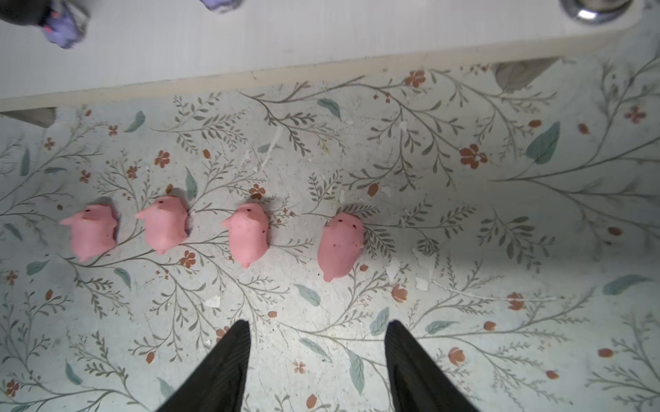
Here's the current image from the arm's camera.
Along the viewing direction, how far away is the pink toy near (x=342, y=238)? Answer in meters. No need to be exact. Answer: roughly 0.17 meters
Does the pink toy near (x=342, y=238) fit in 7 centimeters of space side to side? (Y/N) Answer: Y
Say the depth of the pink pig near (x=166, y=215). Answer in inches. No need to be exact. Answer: roughly 8 inches
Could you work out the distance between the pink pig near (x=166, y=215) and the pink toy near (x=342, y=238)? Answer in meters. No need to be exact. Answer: roughly 0.15 meters
